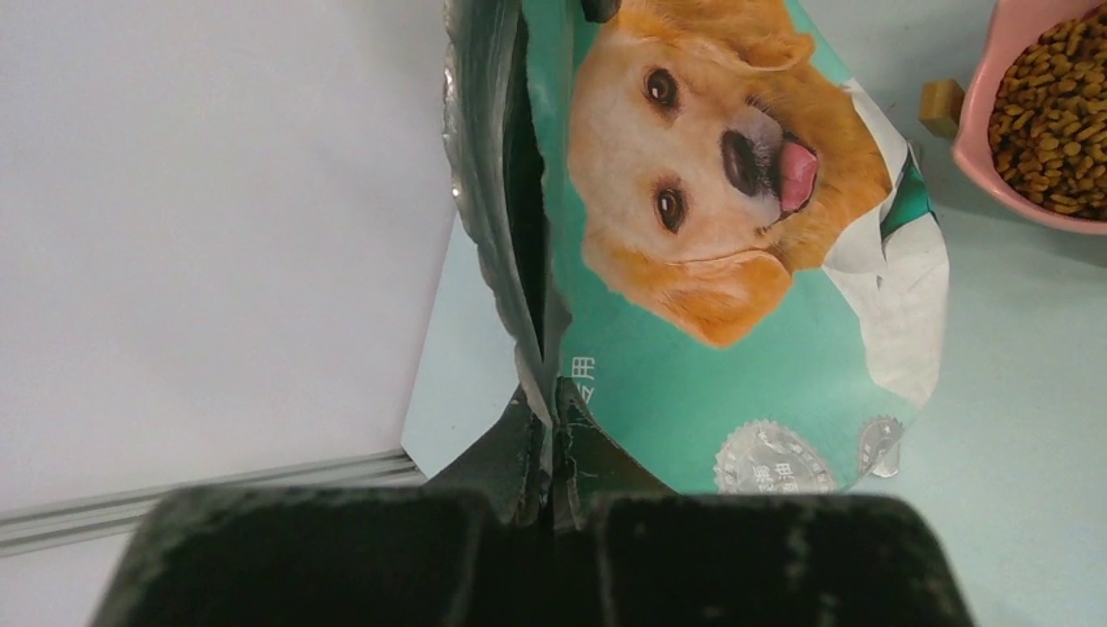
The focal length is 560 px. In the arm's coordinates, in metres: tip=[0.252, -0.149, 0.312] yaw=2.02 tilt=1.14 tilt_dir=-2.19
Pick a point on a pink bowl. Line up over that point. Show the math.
Pink bowl: pixel (1024, 32)
Where the gripper would land: (606, 382)
Error right in the image ≈ 0.074 m
Error up in the image ≈ 0.167 m
Image right, in the arm's axes = (cos(yaw), sin(yaw)) = (cos(2.02), sin(2.02)) = (-0.434, 0.901)
Image up, in the arm's axes = (-sin(yaw), cos(yaw)) = (-0.901, -0.434)
Move = error right × image right + error up × image up = 0.074 × (-0.434, 0.901) + 0.167 × (-0.901, -0.434) = (-0.183, -0.006) m
Goal = tip + move = (0.252, -0.149) + (-0.183, -0.006) = (0.069, -0.155) m
Length of the move = √((-0.183)² + (-0.006)²) = 0.183 m
Lined up to begin with (within 0.02 m)? 0.183 ≥ 0.02, so no
